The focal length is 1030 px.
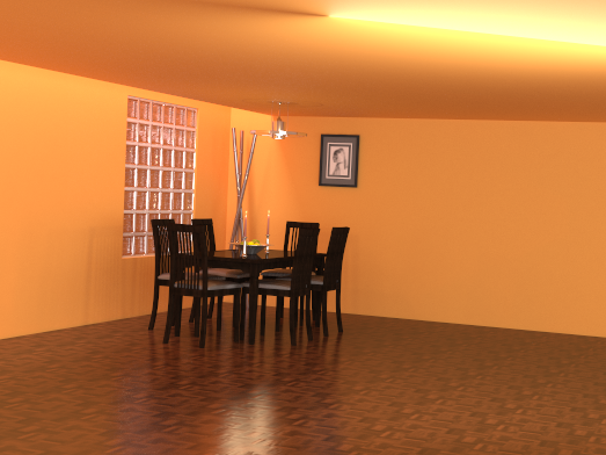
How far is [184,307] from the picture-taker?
889 centimetres

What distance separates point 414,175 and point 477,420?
4149 millimetres

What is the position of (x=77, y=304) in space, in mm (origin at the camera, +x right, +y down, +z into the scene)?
(-1624, 557, 7481)

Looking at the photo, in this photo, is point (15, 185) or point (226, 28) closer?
point (226, 28)

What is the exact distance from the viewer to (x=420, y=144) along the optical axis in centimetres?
873

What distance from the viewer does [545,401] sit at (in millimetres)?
5389

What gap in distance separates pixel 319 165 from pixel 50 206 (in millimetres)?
2747

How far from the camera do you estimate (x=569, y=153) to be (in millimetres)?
8225

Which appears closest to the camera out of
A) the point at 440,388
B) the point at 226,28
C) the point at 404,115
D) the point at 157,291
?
the point at 226,28

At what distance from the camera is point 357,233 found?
8.98 metres

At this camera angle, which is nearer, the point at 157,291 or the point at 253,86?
the point at 253,86

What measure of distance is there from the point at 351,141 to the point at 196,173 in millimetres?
1375

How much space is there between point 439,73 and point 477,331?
126 inches

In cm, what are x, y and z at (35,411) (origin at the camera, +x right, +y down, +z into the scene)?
(-121, 83, 469)

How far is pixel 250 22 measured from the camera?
4.18 m

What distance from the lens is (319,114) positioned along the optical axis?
8.82m

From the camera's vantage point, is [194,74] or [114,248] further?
[114,248]

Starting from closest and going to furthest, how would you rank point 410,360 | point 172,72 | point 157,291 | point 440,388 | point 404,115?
1. point 440,388
2. point 172,72
3. point 410,360
4. point 157,291
5. point 404,115

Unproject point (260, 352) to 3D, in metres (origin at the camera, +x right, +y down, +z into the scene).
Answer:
(-0.28, 0.81, 6.65)

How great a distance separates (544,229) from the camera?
8317 mm

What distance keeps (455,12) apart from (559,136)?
482cm

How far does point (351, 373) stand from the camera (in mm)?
6007

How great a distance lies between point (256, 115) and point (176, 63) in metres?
3.68
